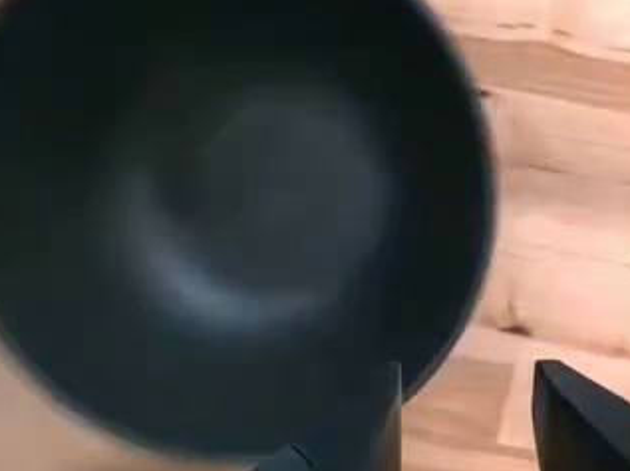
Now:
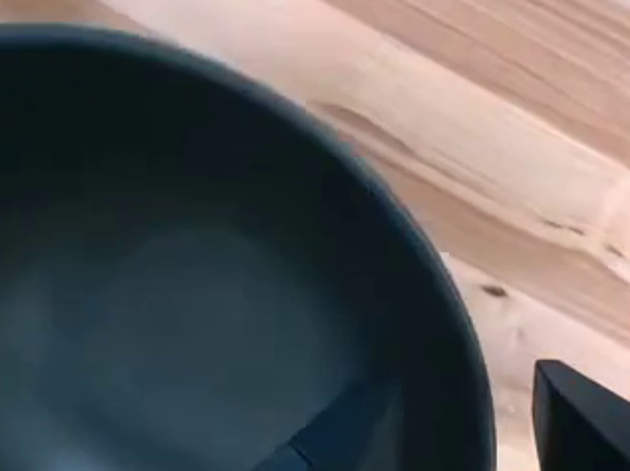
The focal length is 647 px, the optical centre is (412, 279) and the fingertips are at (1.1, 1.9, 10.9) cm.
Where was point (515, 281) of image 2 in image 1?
[495, 80]
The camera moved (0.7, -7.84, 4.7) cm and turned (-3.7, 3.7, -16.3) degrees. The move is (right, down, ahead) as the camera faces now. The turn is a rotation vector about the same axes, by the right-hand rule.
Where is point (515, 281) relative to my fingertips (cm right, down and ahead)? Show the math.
Same point in image 1: (495, 80)
Lens distortion: small
With the camera's turn undone = (495, 80) rotated by (3.7, -3.7, 16.3) degrees = (514, 62)
Disparity in y = 62 - 281 = -219 px
Pixels from centre = 62 - 279 = -217 px
Depth = (focal length * move down - pixels from centre * move ahead) / disparity = (647 * (-7.84) - (-217) * 4.7) / (-219) = (-5072.48 - (-1019.9)) / (-219) = -4052.58 / (-219) = 18.5 cm
Right of the camera = (x - centre x) * depth / focal length = (515 - 412) * 18.5 / 647 = 2.9 cm
Down from the camera = (y - centre y) * depth / focal length = (281 - 279) * 18.5 / 647 = 0.1 cm
From the fingertips = (right, down, depth) - fingertips = (2.9, 0.1, 18.5) - (1.1, 1.9, 10.9) = (1.8, -1.8, 7.6) cm
Would closing now pinch that exact spot? no
